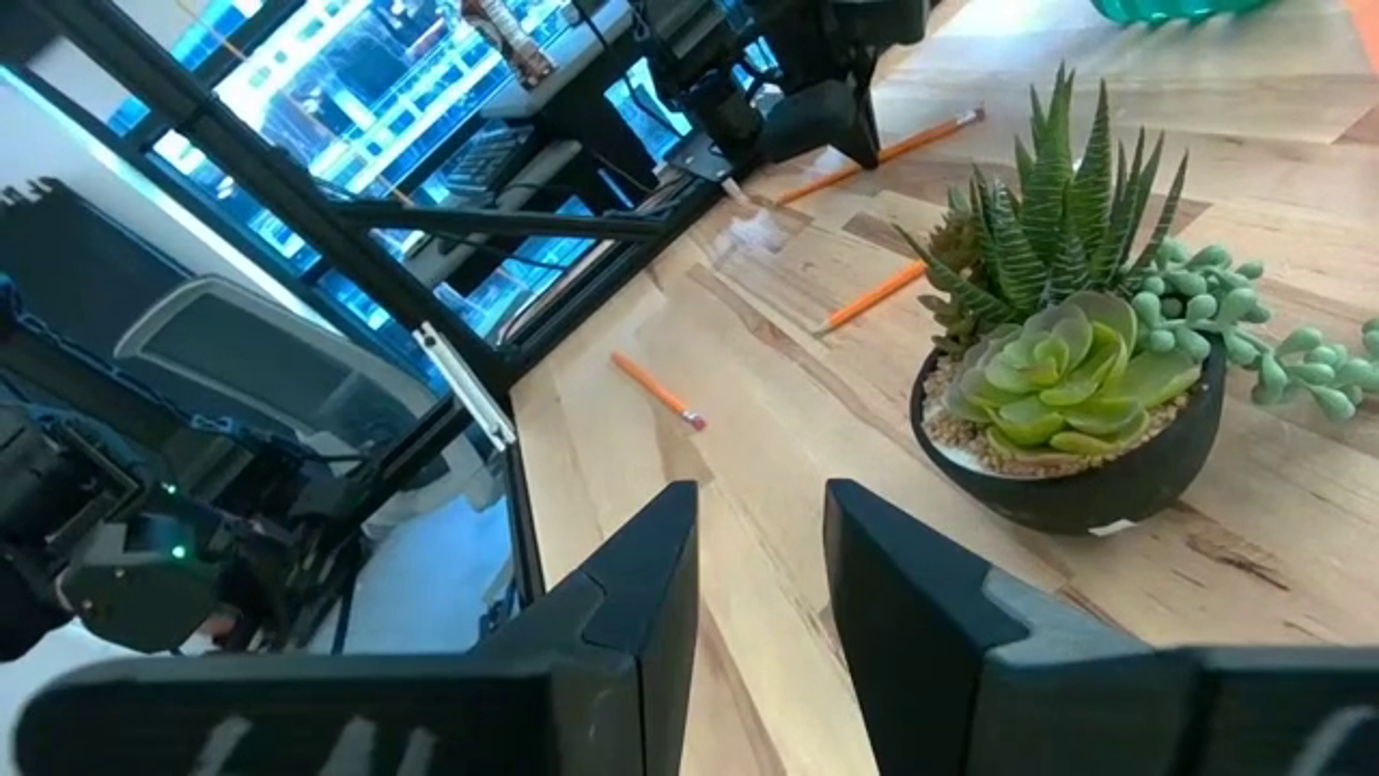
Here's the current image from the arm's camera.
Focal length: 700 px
[request] Estimate the distance from the camera to the pencil located at column 625, row 363. I need it in meters. Answer in JSON.
[reply] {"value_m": 0.591}
[request] Hey, how wide's the plant located at column 1050, row 386, in meters? Answer in JSON.
[reply] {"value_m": 0.059}
[request] For this image, determine the depth of the plant located at column 1050, row 386. I need it in meters. Answer in JSON.
[reply] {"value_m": 0.218}
